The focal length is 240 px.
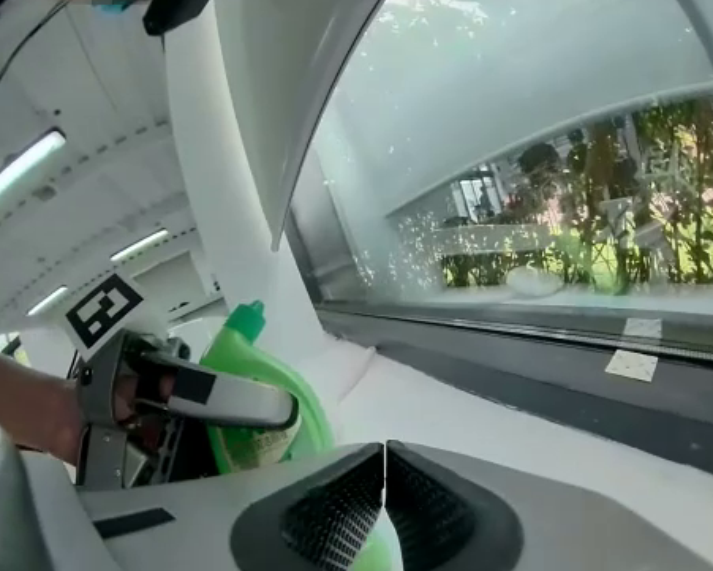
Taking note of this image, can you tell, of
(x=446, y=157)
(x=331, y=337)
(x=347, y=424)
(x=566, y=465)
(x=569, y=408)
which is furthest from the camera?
(x=331, y=337)

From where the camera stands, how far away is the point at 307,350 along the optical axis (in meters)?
0.712

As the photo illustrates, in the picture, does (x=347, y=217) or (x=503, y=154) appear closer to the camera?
(x=503, y=154)

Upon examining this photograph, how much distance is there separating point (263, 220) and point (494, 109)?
62.2cm

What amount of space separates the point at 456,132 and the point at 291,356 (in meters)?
0.729

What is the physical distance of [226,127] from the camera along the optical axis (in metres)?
0.627

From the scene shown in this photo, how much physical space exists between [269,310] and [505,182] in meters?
0.671

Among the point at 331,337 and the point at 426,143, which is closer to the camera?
the point at 426,143

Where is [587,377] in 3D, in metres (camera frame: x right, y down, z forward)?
(0.204, 0.075, 0.144)

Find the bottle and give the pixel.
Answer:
(302, 405)

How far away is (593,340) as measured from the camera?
179 millimetres

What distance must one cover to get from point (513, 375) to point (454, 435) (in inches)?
3.59

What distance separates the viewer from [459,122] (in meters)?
0.441

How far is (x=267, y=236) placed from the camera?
0.678 metres

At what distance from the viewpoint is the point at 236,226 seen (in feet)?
2.132

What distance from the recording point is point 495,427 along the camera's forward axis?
19.4 cm

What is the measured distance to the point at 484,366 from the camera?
0.240 m

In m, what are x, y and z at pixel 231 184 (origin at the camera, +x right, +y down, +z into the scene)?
(-0.359, -0.296, 0.641)

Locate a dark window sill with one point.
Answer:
(587, 367)
